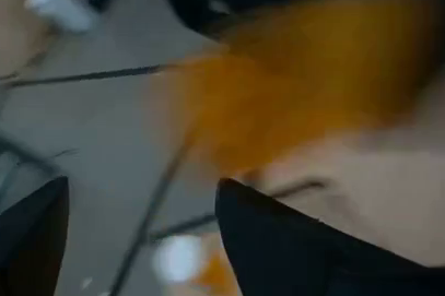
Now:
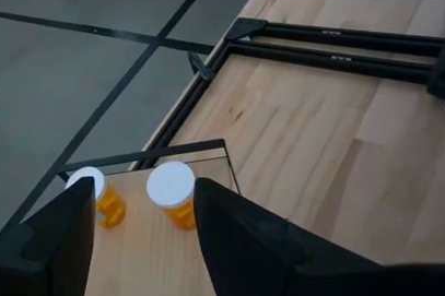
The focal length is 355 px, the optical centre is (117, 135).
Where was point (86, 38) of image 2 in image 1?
[150, 79]
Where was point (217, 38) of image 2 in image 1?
hidden
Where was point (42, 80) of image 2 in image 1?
[117, 129]
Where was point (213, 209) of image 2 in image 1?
on the gripper
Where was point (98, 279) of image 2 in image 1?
out of view
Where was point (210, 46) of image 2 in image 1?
hidden
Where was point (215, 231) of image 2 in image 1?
on the gripper
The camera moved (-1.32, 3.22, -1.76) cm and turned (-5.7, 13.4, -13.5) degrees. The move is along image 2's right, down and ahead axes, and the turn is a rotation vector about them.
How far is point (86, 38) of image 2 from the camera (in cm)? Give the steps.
Same point in image 1: (150, 79)
Lens distortion: small
Without the rotation = (150, 79) rotated by (5.7, -13.4, 13.5) degrees = (84, 42)
Disparity in y = 42 - 38 = 4 px, too small to triangulate
Depth ~ 257.7 cm
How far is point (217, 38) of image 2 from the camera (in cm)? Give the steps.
Same point in image 1: hidden, so can't triangulate
Depth ~ 203.1 cm
